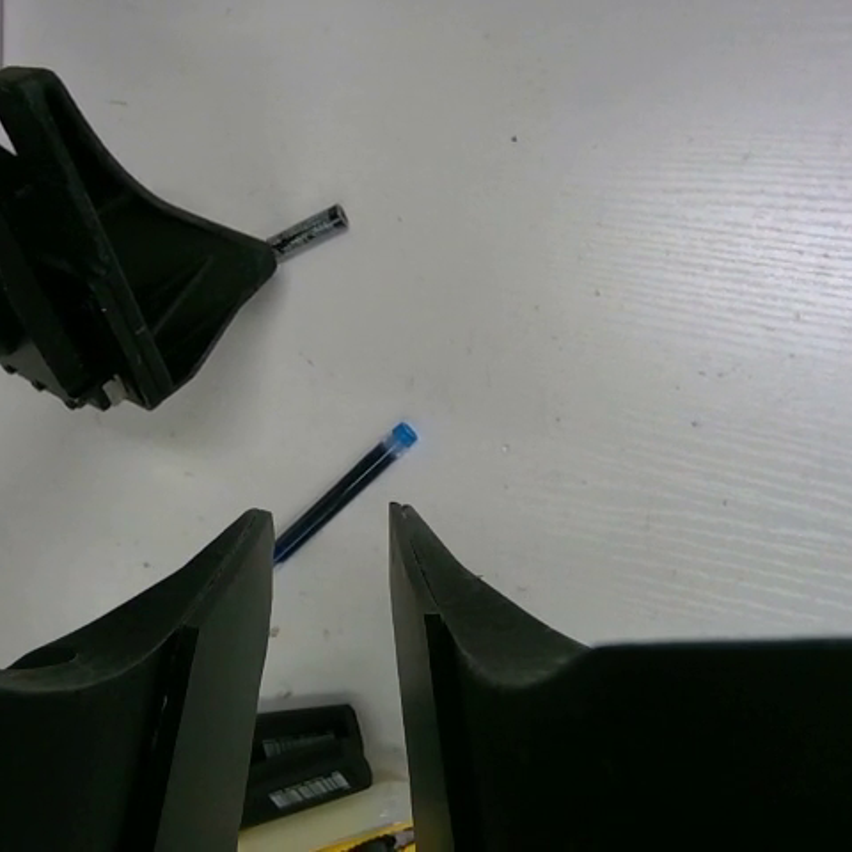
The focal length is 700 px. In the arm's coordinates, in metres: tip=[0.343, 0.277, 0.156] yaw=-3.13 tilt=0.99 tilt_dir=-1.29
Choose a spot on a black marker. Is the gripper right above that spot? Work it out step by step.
Black marker: at (299, 732)
Where the gripper would land: (469, 499)
Error right in the picture: about -0.070 m
Error up in the picture: about -0.093 m
Picture right, in the arm's axes = (cos(yaw), sin(yaw)) = (cos(-3.13), sin(-3.13)) = (-1.000, -0.012)
Picture up, in the arm's axes = (-sin(yaw), cos(yaw)) = (0.012, -1.000)
Move = error right * picture right + error up * picture up = -0.070 * (-1.000, -0.012) + (-0.093) * (0.012, -1.000) = (0.069, 0.094) m
Goal = tip + move = (0.343, 0.277) + (0.069, 0.094) = (0.412, 0.371) m
Length of the move = sqrt(0.069^2 + 0.094^2) = 0.117 m
Lined up (within 0.02 m)? 0.117 >= 0.02, so no
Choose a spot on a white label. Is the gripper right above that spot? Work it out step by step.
White label: at (316, 785)
Where the gripper would land: (469, 499)
Error right in the picture: about -0.057 m
Error up in the picture: about -0.107 m
Picture right, in the arm's axes = (cos(yaw), sin(yaw)) = (cos(-3.13), sin(-3.13)) = (-1.000, -0.012)
Picture up, in the arm's axes = (-sin(yaw), cos(yaw)) = (0.012, -1.000)
Move = error right * picture right + error up * picture up = -0.057 * (-1.000, -0.012) + (-0.107) * (0.012, -1.000) = (0.056, 0.108) m
Goal = tip + move = (0.343, 0.277) + (0.056, 0.108) = (0.399, 0.385) m
Length of the move = sqrt(0.056^2 + 0.108^2) = 0.122 m
Lined up (within 0.02 m)? 0.122 >= 0.02, so no
